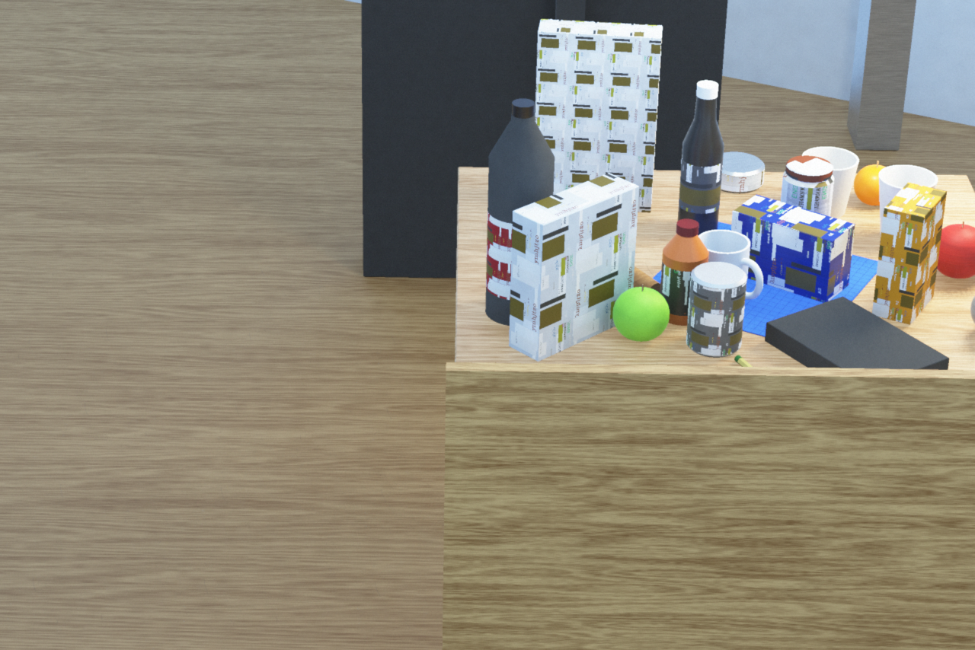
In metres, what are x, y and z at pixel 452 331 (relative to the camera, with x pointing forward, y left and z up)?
(4.719, 0.073, -0.013)

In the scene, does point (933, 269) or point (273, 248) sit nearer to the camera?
point (933, 269)

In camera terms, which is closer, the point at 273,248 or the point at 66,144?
the point at 273,248

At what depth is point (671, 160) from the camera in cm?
479.2

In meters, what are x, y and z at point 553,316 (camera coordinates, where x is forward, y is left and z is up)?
(3.004, -0.087, 0.012)

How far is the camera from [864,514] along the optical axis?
2.785 meters

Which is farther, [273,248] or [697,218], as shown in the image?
[273,248]

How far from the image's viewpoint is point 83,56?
5.991m

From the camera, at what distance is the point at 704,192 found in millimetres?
3311

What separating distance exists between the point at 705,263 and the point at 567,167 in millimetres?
430

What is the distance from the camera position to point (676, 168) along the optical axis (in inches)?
188.99

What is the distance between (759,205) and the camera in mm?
3221

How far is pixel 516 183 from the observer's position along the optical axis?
9.839ft

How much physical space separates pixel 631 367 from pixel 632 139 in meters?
0.743

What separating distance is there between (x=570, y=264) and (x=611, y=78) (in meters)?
0.443

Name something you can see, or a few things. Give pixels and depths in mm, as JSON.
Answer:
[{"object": "box", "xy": [849, 339], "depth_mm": 3026}]

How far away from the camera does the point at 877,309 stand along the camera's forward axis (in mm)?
3142

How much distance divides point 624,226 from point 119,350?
184.3 centimetres
